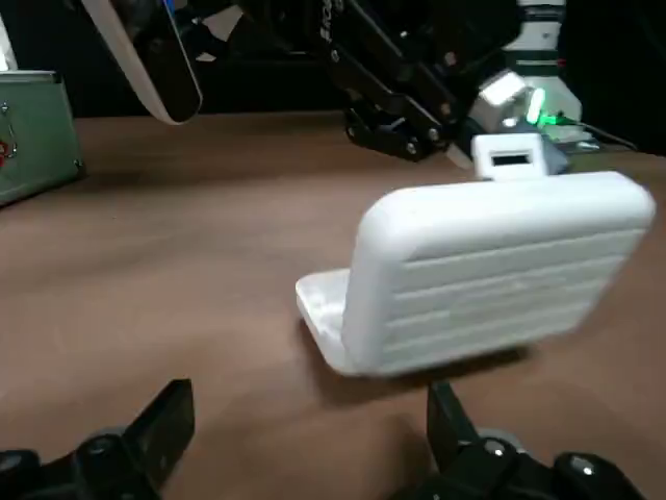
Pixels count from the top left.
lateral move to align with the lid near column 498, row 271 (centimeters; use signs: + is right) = 6.2
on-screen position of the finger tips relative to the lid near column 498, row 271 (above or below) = below
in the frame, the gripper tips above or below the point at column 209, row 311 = below
